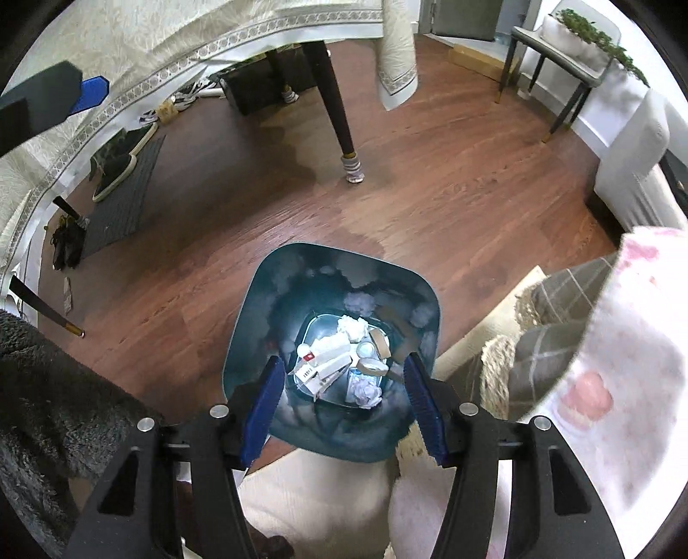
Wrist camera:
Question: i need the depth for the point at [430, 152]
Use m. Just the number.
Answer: 0.722

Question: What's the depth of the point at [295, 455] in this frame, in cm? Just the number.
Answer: 47.4

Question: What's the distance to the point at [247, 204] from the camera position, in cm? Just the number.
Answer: 68.0

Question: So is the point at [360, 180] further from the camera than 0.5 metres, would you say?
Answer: Yep

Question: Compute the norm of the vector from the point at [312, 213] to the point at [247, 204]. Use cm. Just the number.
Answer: 19.8

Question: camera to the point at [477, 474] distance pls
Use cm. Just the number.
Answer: 4.9

